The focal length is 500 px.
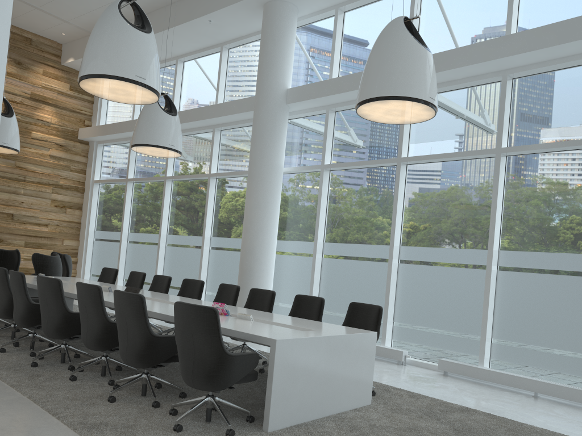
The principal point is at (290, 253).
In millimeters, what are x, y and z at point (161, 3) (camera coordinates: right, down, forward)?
(-2782, -5380, 10845)

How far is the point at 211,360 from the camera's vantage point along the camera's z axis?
3784 millimetres

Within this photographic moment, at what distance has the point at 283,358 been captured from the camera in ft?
13.2

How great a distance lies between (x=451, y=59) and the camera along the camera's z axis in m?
7.12

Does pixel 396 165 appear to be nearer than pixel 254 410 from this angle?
No

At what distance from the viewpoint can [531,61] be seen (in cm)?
663

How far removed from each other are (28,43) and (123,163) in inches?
148

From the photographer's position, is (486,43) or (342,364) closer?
(342,364)

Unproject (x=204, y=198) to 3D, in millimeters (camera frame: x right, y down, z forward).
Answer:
(-1979, -1245, 11507)

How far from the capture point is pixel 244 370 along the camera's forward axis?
12.8 feet

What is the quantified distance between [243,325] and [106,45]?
3.25m

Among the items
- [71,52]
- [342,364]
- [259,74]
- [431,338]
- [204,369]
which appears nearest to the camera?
[204,369]

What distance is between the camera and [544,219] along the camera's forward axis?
21.6 ft

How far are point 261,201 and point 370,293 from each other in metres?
2.57

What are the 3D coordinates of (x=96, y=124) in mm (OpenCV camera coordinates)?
(-5434, -3611, 14112)

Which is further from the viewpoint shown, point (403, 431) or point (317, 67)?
point (317, 67)

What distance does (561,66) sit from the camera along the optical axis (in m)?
6.52

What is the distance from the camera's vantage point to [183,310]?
3.86 meters

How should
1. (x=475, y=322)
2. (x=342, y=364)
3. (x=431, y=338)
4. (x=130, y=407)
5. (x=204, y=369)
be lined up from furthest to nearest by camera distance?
(x=431, y=338)
(x=475, y=322)
(x=342, y=364)
(x=130, y=407)
(x=204, y=369)

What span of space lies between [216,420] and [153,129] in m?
5.75

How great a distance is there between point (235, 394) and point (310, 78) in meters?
6.79

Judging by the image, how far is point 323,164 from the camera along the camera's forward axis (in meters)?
9.11

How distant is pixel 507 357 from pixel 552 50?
156 inches
